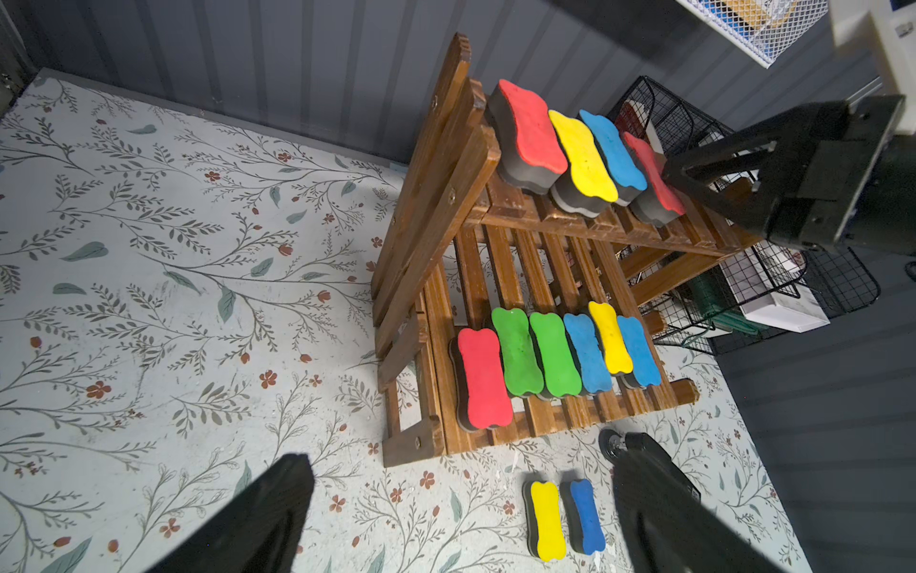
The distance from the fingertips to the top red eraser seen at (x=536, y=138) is sixteen centimetres.
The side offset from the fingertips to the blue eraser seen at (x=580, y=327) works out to twelve centimetres to the right.
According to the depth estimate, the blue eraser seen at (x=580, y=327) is thirty centimetres from the camera.
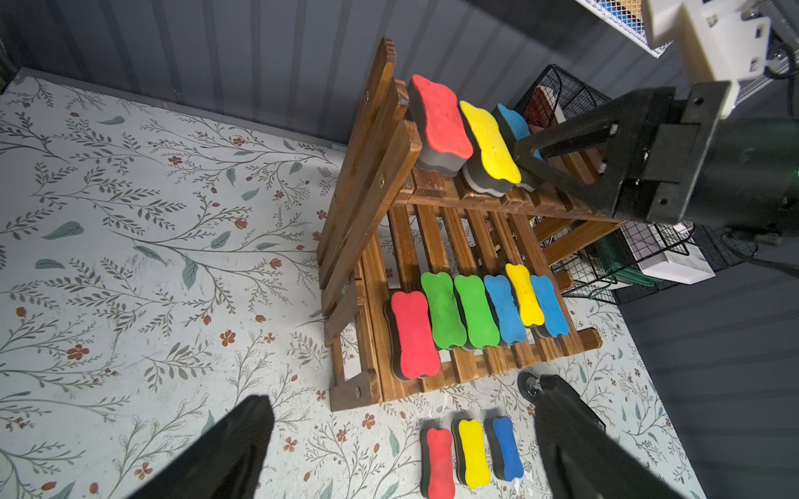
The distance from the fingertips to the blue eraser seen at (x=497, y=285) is twenty-four centimetres.
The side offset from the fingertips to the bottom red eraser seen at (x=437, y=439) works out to five centimetres to the right.
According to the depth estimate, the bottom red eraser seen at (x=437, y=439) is thirty-five centimetres from the camera.
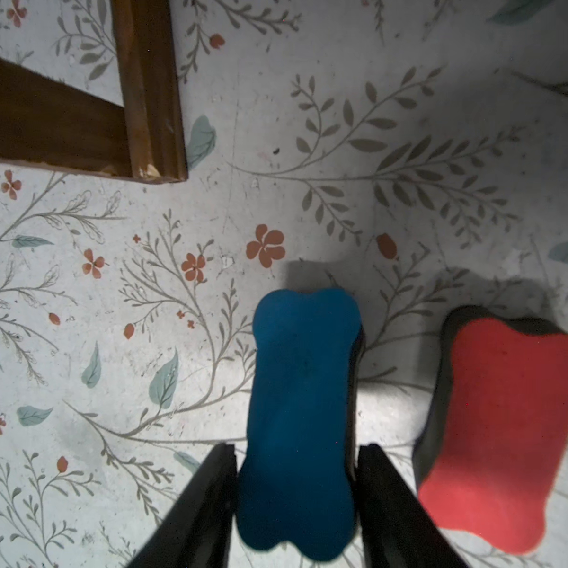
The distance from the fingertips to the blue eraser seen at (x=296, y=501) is one centimetre.
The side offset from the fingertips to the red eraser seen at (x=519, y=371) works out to seven centimetres to the right.
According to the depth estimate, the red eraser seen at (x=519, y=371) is nine centimetres from the camera.
